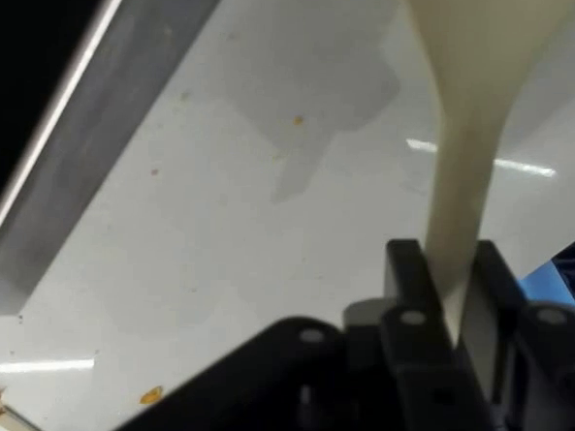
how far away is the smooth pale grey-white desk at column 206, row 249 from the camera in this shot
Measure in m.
0.20

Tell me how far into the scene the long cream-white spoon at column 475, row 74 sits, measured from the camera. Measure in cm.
14

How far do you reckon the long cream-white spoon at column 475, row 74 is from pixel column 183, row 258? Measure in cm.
10

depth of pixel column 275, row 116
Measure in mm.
159

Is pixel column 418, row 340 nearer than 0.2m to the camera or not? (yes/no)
Yes

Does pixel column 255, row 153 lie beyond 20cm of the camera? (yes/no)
No

